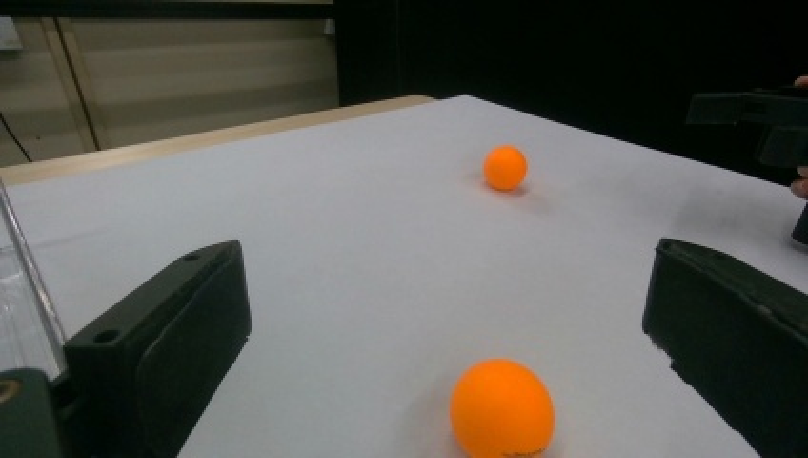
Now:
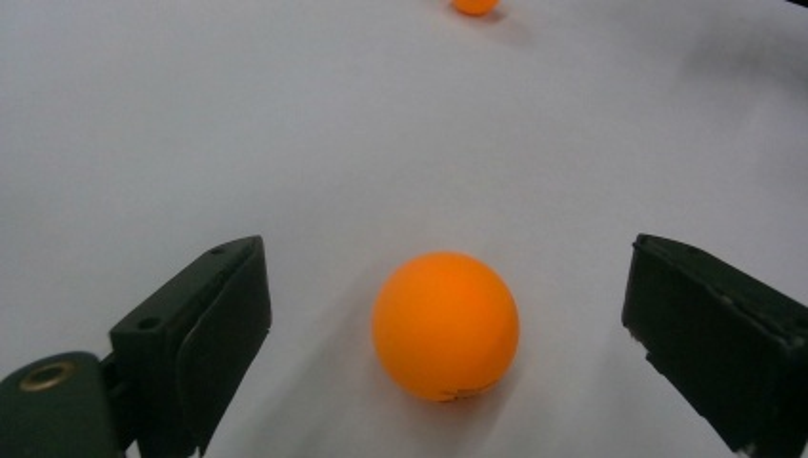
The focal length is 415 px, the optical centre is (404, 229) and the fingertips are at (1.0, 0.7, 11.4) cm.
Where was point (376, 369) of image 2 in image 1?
[453, 442]
